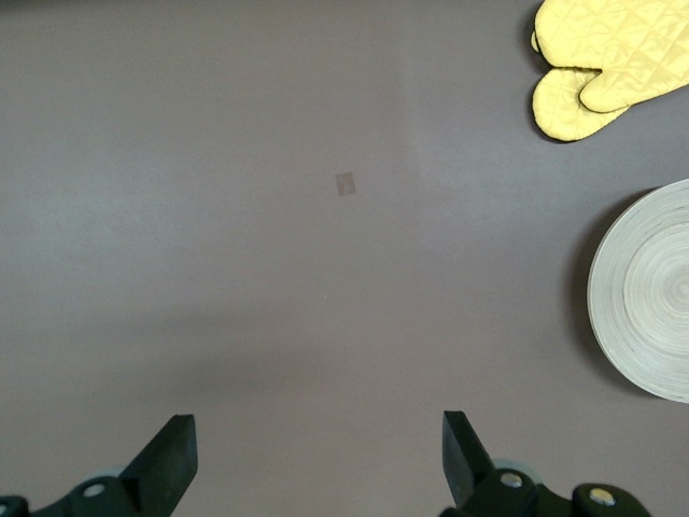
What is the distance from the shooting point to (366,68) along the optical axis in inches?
22.24

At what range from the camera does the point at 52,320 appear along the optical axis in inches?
23.29

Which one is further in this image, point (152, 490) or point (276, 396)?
point (276, 396)

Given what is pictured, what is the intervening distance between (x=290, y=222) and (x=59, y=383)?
16.10 inches

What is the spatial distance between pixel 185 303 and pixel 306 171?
25.1cm

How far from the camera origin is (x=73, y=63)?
56.8cm

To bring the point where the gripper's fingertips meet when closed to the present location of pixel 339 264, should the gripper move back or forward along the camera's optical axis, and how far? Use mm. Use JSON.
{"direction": "forward", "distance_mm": 416}

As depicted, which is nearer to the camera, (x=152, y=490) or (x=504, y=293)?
(x=152, y=490)

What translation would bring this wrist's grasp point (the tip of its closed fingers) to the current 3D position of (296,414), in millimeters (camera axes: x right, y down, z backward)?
(-63, 154, -431)

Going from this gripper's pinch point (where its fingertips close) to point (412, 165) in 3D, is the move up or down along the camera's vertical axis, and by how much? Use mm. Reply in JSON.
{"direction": "up", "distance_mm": 196}

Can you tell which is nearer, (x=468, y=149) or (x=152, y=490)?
(x=152, y=490)

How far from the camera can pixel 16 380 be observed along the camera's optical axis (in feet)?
1.96

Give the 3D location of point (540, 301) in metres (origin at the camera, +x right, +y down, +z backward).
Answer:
(0.271, 0.053, -0.583)

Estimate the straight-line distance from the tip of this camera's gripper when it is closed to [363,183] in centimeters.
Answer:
44.5

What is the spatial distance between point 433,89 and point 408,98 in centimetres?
3.6

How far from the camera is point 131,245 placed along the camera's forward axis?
58.3 cm

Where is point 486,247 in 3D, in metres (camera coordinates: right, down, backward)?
(0.192, -0.022, -0.579)

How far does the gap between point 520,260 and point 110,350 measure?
59.5 centimetres

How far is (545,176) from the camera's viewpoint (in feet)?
1.88

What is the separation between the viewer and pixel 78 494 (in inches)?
4.02

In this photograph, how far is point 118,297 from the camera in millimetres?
588

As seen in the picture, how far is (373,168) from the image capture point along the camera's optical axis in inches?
22.55

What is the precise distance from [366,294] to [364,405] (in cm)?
15.9

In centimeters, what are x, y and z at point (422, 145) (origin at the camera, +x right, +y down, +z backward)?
(10.2, -16.0, -57.1)

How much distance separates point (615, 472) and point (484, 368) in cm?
24.5
